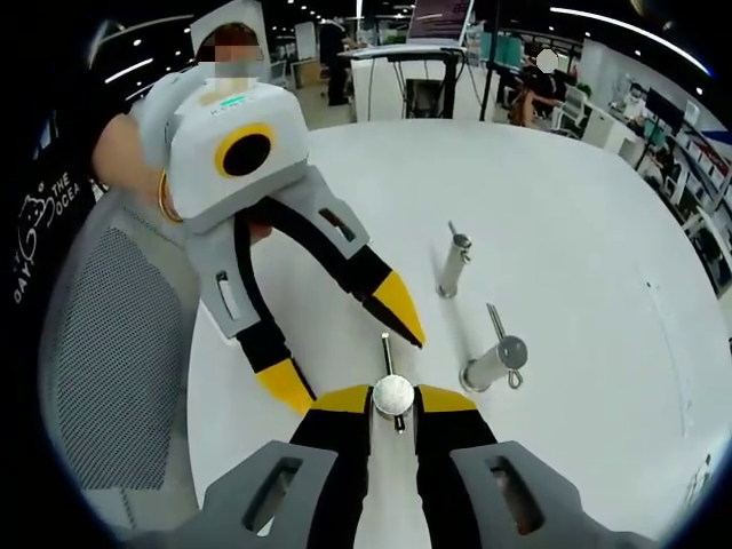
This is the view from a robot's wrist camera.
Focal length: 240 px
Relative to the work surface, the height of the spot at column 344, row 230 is 0.078 meters.
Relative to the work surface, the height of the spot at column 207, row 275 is 0.098 meters.
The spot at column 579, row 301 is 0.000 meters above the work surface.
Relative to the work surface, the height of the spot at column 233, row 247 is 0.099 meters.
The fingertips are 0.038 meters off the work surface.
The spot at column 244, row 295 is 0.087 meters above the work surface.
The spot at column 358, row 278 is 0.068 meters above the work surface.
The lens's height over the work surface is 0.177 meters.
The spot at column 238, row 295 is 0.088 meters above the work surface.
